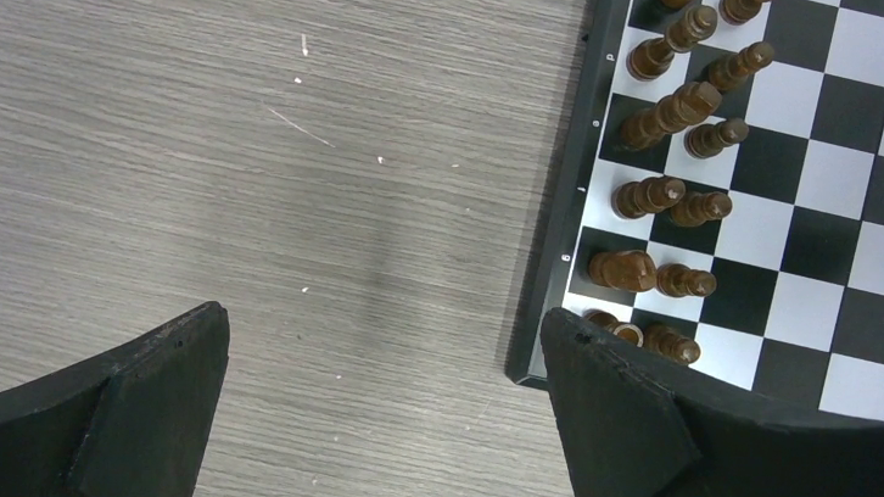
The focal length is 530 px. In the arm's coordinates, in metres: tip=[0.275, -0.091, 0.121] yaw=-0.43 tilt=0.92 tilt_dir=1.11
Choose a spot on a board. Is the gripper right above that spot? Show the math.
Board: at (799, 325)
Where the gripper would land: (377, 302)
Error right in the image ≈ 0.196 m
Error up in the image ≈ -0.009 m
Image right, in the arm's axes = (cos(yaw), sin(yaw)) = (cos(-0.43), sin(-0.43)) = (0.909, -0.417)
Image up, in the arm's axes = (-sin(yaw), cos(yaw)) = (0.417, 0.909)
Move = error right · image right + error up · image up = 0.196 · (0.909, -0.417) + (-0.009) · (0.417, 0.909) = (0.174, -0.090) m
Goal = tip + move = (0.275, -0.091) + (0.174, -0.090) = (0.449, -0.181) m
Length of the move = √(0.174² + (-0.090)²) = 0.196 m
Lined up (within 0.02 m)? 0.196 ≥ 0.02, so no
